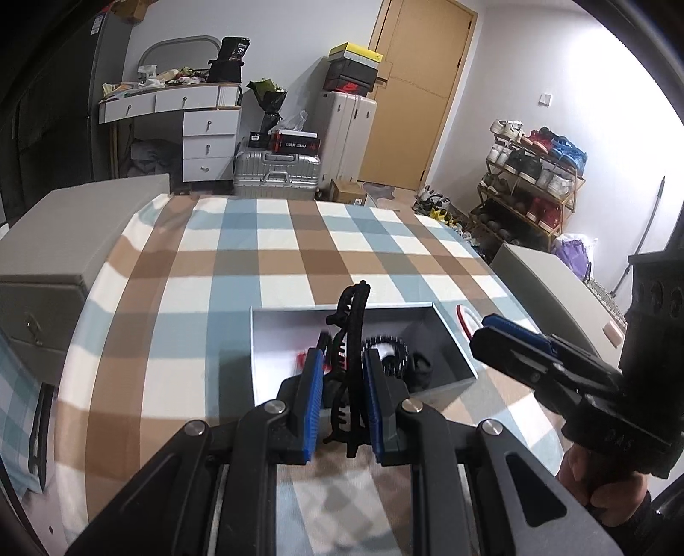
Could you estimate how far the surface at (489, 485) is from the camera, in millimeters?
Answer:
From where the picture was taken, the surface at (489, 485) is about 45 mm away.
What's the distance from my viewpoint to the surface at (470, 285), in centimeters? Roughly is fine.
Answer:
The depth of the surface at (470, 285) is 44 cm.
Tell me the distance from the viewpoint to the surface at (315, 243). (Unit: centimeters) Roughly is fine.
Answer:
In this image, the depth of the surface at (315, 243) is roughly 42 cm.
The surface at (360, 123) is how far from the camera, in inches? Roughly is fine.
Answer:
Relative to the camera, the surface at (360, 123) sits at a depth of 55 in.
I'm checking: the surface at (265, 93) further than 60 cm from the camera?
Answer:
yep
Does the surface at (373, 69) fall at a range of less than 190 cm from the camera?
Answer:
yep
